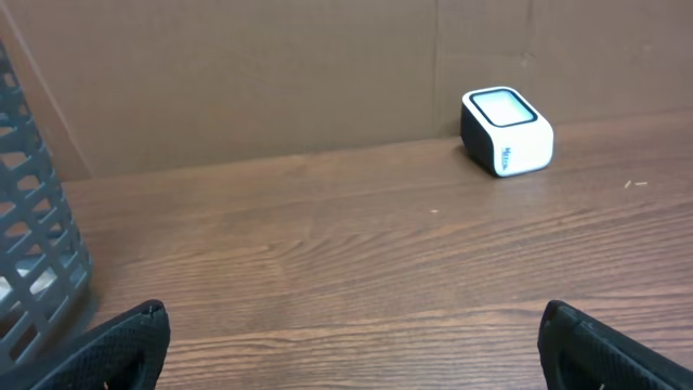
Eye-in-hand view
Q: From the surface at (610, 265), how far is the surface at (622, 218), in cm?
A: 9.0 centimetres.
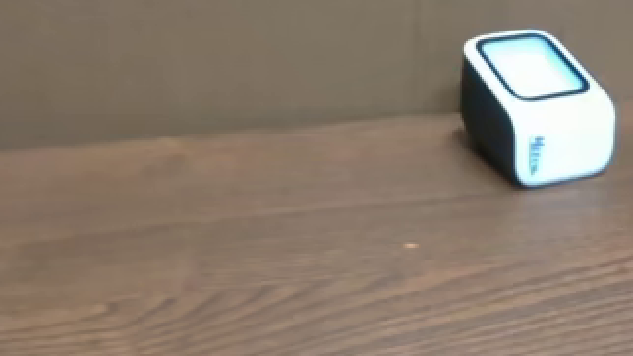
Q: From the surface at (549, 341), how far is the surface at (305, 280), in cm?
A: 15.1 centimetres.
